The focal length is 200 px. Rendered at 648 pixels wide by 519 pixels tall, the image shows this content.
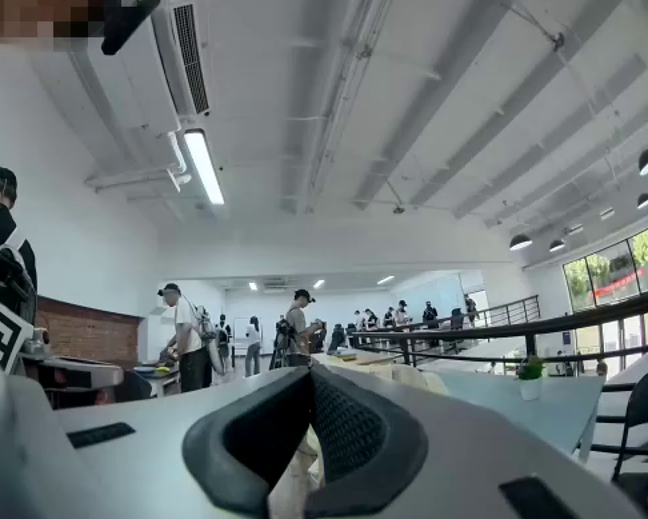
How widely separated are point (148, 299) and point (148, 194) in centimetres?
183.8

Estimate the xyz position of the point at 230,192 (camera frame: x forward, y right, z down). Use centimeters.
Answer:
(323.4, -163.2, -117.8)

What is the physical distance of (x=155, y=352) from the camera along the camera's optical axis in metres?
2.813

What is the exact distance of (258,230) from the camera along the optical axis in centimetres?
385.5

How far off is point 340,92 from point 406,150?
1497 mm

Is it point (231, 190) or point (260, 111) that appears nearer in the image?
point (260, 111)

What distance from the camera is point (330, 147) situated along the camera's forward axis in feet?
8.458

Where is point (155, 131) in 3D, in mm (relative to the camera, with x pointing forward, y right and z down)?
(1281, -1475, -1156)

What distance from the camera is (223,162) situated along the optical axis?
8.506ft

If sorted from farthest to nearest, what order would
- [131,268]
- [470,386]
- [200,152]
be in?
[131,268]
[200,152]
[470,386]

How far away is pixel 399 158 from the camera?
299.9cm

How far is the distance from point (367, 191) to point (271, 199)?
190.7cm

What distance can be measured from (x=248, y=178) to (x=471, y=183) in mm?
4739

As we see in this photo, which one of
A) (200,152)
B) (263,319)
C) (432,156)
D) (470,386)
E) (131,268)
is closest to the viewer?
(470,386)

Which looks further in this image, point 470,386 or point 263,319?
point 263,319

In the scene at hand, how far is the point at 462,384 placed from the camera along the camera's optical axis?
0.997 metres

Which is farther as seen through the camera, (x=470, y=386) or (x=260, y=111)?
(x=260, y=111)

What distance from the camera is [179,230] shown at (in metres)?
3.506

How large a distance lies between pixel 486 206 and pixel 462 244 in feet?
4.220

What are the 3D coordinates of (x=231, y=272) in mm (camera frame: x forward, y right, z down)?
(3519, -1720, 243)

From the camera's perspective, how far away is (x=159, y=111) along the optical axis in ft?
3.742

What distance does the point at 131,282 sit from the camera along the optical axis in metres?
2.417

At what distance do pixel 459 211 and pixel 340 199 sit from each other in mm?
3556
